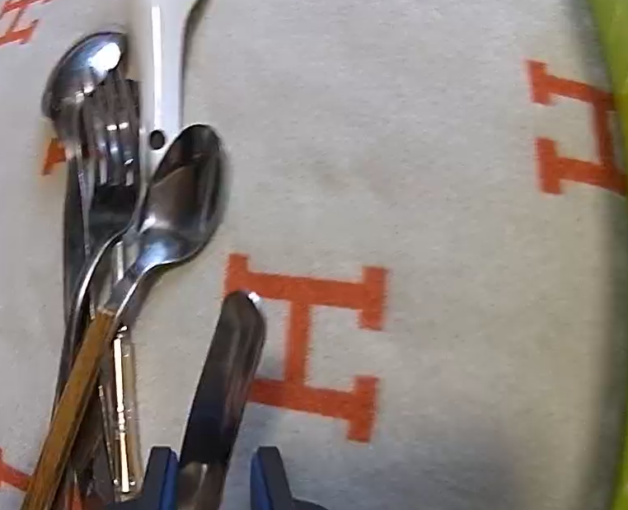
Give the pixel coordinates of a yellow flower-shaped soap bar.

Not in this picture.

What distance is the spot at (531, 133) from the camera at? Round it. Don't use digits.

Five inches.

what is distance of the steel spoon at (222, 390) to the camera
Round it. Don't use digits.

Four inches.

